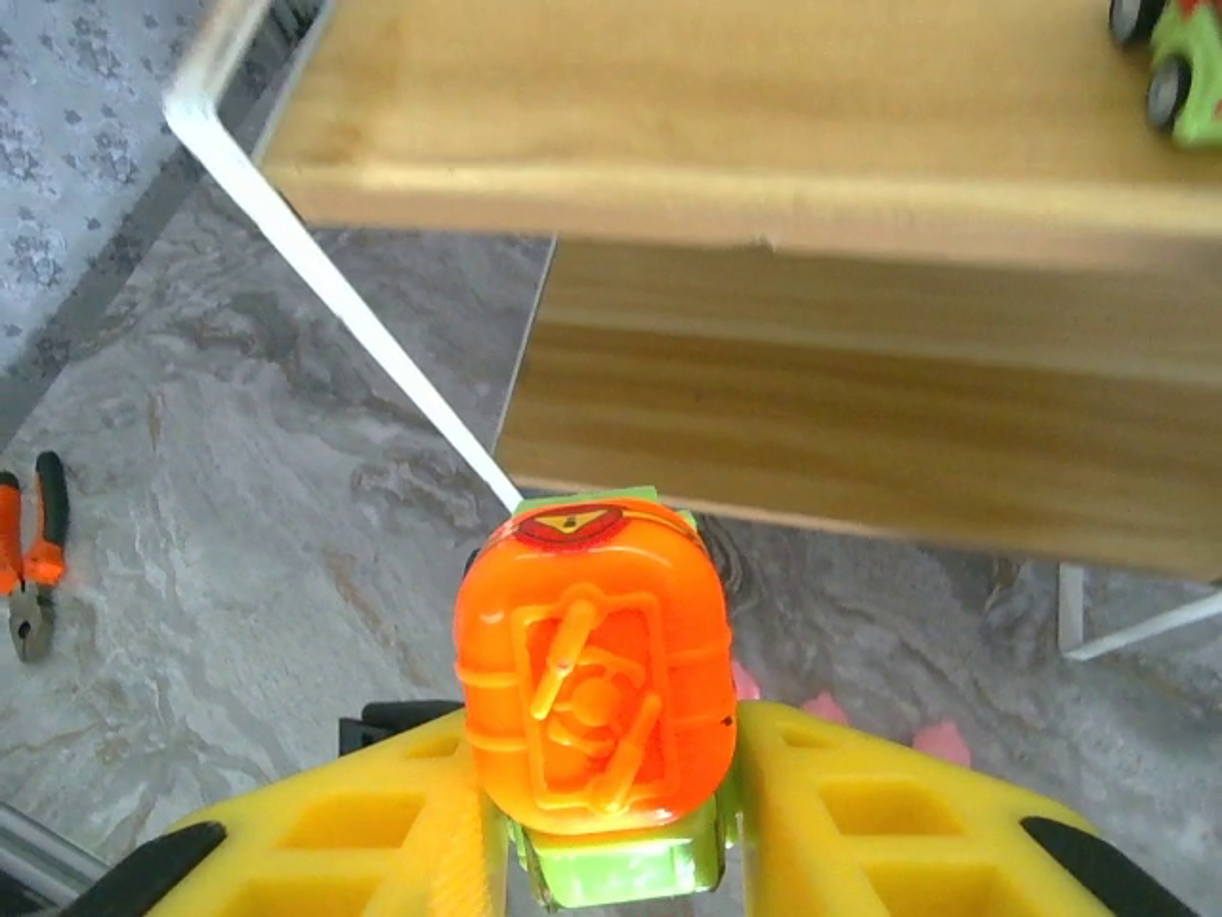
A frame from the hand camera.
depth of the pink-topped green car at pixel x=1173, y=86
a) 5.1 inches b) 8.5 inches c) 14.4 inches
Answer:
a
Length of the straight line joining the pink-topped green car at pixel x=1173, y=86 and the orange-topped car at pixel x=592, y=629?
a) 8.9 inches b) 5.6 inches
Answer:
b
Planning a pinch grasp on the orange-topped car at pixel x=592, y=629: how wide is it?
a) 1.8 inches b) 3.2 inches c) 1.0 inches d) 0.6 inches
Answer:
c
Give the depth of the orange-topped car at pixel x=592, y=629 relative to the camera.
a) 6.2 inches b) 4.1 inches c) 2.7 inches d) 9.4 inches
Answer:
c
